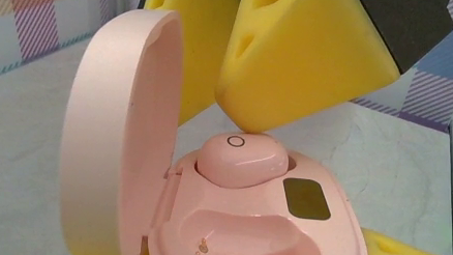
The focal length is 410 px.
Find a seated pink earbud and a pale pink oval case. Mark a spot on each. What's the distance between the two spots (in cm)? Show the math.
Seated pink earbud: at (243, 160), depth ~ 8.7 cm
Pale pink oval case: at (250, 232), depth ~ 7.6 cm
Difference across the image ~ 1.2 cm
Depth difference = 8.7 - 7.6 = 1.1 cm
Straight-line distance = sqrt(difference across the image**2 + depth difference**2) = sqrt(1.2**2 + 1.1**2) = 1.6 cm
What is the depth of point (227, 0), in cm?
14.0
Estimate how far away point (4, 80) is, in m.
0.641
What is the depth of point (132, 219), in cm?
6.6
